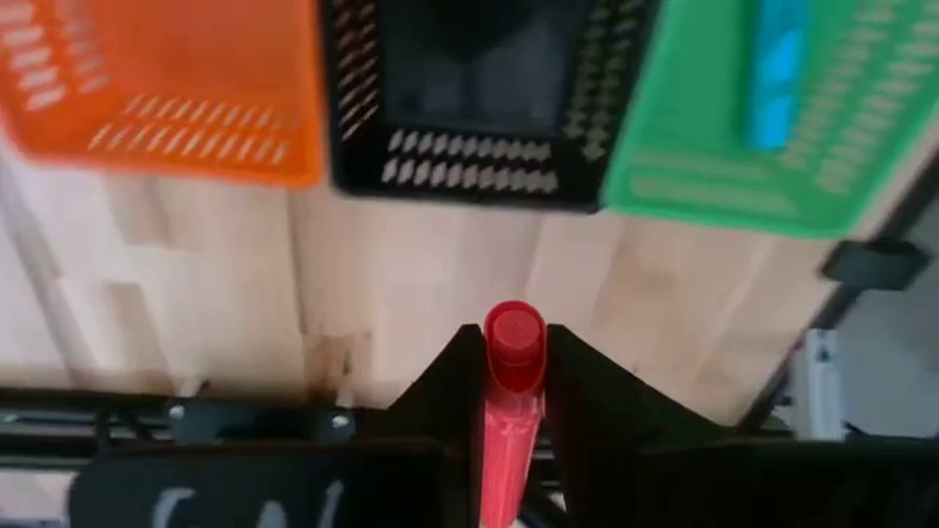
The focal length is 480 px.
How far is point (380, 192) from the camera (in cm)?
19.1
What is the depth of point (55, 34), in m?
0.179
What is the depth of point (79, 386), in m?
0.328
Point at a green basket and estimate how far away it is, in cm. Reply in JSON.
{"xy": [685, 175], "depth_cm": 22.2}
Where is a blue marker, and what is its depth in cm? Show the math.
Pixel: (771, 34)
Endpoints: (753, 71), (798, 76)
Size in pixels = sqrt((798 - 753)^2 + (76 - 71)^2) = 45 px
Real size ≈ 1.8 cm
Distance from the camera = focal length * real size / size in pixels = 480 * 1.8 / 45 = 19.2 cm
